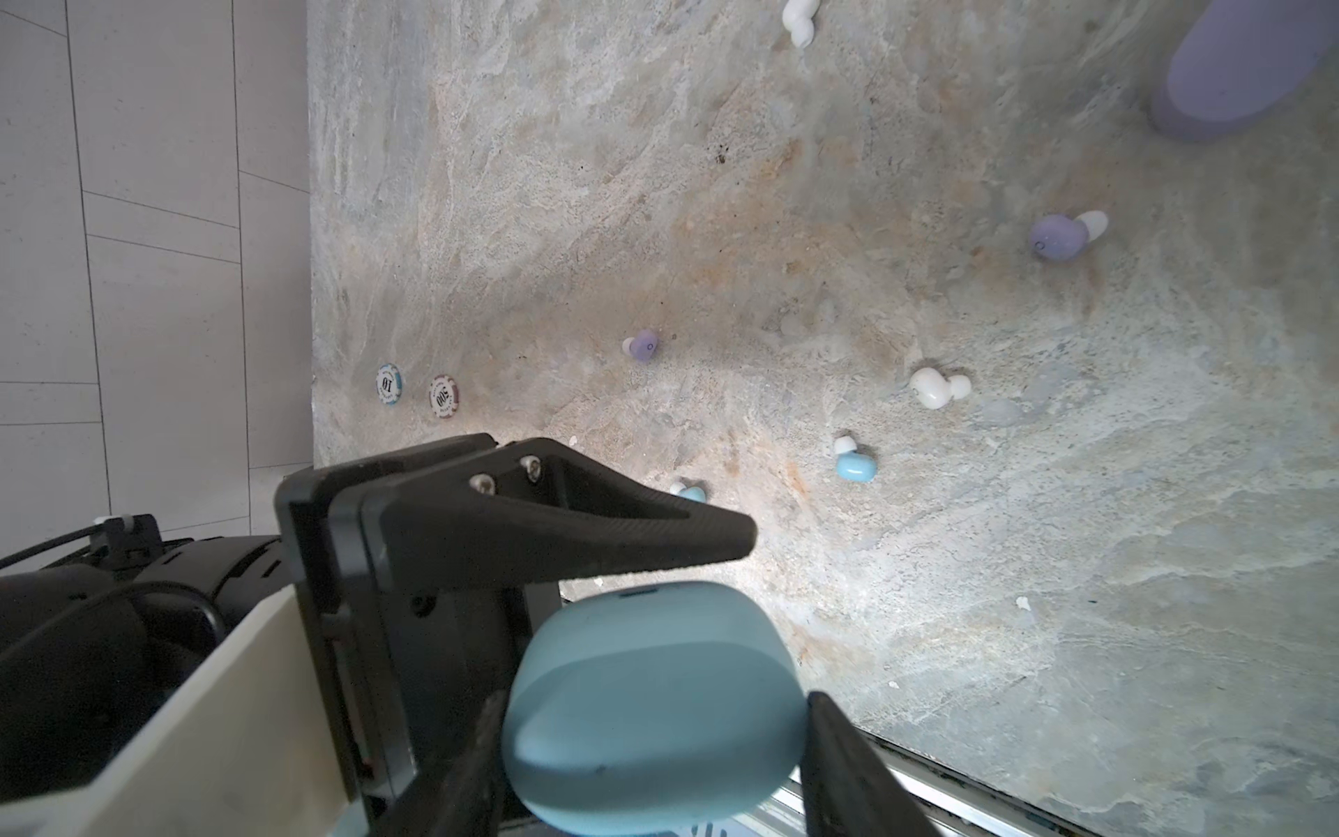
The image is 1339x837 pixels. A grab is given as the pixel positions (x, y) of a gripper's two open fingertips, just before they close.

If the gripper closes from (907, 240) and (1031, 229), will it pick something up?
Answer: No

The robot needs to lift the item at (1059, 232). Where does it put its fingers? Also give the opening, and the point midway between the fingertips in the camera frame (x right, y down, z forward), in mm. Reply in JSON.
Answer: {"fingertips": [[1057, 287], [1071, 191]], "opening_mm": 40, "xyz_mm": [199, -94, 222]}

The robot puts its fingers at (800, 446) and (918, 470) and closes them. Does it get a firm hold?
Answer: Yes

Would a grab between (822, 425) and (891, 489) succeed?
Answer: Yes

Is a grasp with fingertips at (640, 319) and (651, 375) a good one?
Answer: Yes

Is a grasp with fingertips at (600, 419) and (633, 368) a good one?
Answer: No

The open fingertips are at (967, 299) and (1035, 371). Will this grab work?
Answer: No

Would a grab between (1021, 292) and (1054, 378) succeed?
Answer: No

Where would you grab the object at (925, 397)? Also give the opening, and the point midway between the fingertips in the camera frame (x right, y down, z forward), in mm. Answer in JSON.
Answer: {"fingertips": [[923, 345], [953, 424]], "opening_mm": 43, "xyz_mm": [158, -34, 253]}

